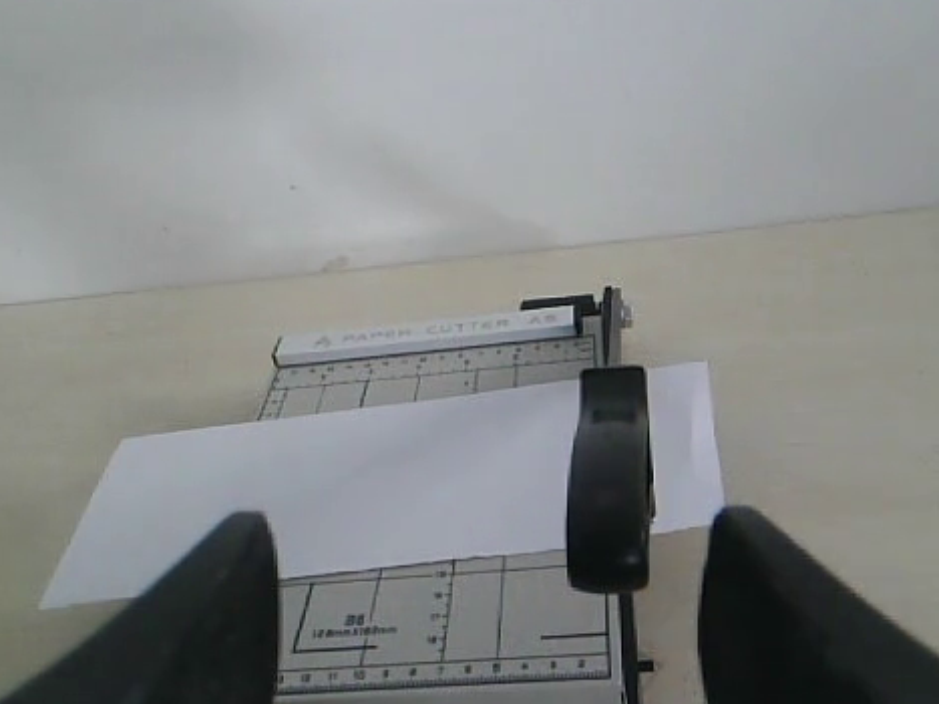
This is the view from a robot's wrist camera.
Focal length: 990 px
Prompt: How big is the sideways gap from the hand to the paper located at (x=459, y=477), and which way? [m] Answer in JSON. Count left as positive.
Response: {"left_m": 0.012}

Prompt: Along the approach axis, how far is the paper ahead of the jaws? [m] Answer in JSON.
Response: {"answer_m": 0.282}

